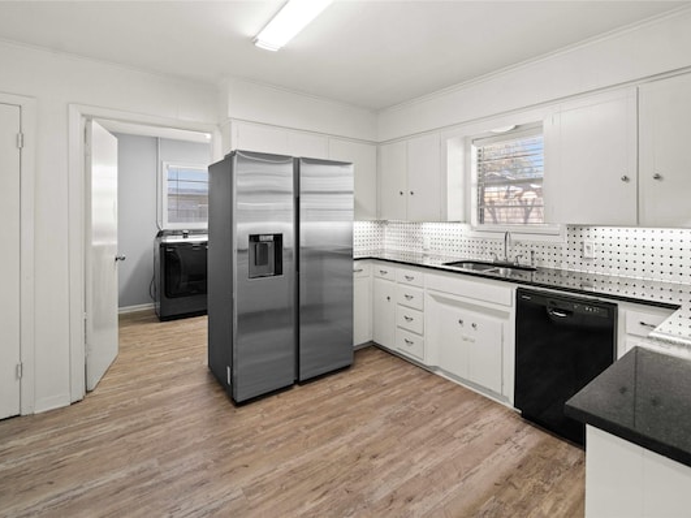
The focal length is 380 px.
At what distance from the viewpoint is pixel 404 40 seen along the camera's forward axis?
2.62 m

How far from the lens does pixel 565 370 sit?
2.27 meters

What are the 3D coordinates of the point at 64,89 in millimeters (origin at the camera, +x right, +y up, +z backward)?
(-2062, 1250, -2858)

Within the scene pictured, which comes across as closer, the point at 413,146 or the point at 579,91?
the point at 579,91

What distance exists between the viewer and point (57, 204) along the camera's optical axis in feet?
9.39

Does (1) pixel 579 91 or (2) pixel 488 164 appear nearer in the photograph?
(1) pixel 579 91

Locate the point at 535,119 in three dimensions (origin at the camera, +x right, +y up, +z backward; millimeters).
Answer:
(1451, 1065, -2822)

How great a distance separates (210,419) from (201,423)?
0.07m

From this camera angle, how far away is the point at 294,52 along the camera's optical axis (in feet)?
9.26

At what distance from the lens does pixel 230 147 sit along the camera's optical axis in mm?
3335

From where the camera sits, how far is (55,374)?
2886 mm

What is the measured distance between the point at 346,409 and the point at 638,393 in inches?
84.4

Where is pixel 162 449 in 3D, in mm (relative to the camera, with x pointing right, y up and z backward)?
(-1107, -1156, -2331)

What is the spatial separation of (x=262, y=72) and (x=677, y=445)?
3430 mm

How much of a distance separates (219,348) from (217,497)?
137 centimetres

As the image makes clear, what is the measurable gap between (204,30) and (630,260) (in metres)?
3.23

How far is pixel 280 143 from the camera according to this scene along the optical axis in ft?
11.7

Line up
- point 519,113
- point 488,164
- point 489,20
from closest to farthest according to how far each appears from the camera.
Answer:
point 489,20
point 519,113
point 488,164

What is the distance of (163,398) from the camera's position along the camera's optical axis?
2975 millimetres

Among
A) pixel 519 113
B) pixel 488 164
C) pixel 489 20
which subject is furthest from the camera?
pixel 488 164

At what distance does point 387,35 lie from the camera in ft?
8.37

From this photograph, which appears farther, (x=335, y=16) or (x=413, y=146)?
(x=413, y=146)

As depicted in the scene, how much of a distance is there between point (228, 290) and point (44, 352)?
140 centimetres
